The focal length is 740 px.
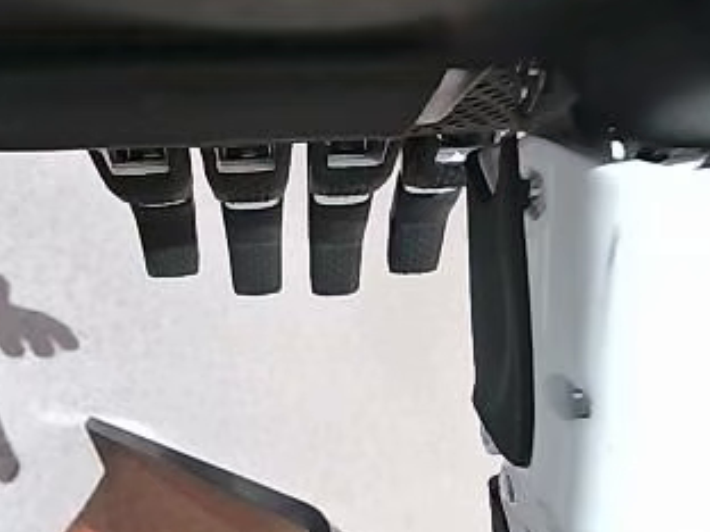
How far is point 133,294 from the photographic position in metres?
0.598

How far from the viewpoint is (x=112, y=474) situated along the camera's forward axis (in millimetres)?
556

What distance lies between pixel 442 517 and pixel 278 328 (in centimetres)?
28.5

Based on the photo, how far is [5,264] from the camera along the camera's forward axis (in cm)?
53.5

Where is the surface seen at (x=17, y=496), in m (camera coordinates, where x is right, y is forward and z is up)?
(-0.246, 0.506, -0.168)

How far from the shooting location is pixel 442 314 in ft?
2.764

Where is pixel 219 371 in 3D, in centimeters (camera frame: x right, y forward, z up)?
(-12.0, 63.8, -9.4)

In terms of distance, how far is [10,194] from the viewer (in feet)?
1.799

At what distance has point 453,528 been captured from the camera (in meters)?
0.792

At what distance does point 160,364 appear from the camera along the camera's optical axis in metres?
0.602

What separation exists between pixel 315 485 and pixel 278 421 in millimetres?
73

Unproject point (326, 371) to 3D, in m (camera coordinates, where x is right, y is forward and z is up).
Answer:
(-0.028, 0.718, -0.104)

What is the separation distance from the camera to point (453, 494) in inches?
31.58

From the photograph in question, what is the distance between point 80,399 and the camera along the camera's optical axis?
55.2 centimetres
